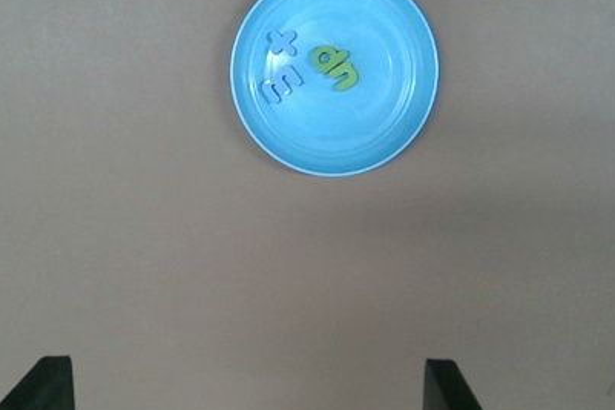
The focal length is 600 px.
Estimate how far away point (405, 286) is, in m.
0.634
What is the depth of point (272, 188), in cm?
61.6
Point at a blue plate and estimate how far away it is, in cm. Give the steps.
Pixel: (333, 68)
Endpoints: (230, 71), (437, 71)
Apparent size = 437 - 230 = 207 px
Real size ≈ 20.0 cm
Depth = focal length * real size / apparent size = 600 * 20.0 / 207 = 58.0 cm
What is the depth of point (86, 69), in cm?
59.6
